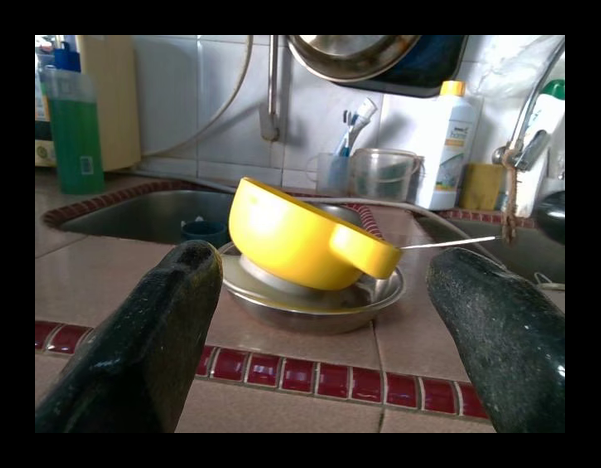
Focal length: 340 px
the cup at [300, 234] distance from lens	20 cm.
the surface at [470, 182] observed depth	67 cm.
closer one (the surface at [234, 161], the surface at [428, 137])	The surface at [428, 137].
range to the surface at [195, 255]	9 cm.
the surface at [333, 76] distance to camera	63 cm.
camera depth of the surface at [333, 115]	69 cm.
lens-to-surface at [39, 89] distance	55 cm.
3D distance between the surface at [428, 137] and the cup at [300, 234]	51 cm.
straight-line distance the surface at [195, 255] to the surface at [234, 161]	68 cm.
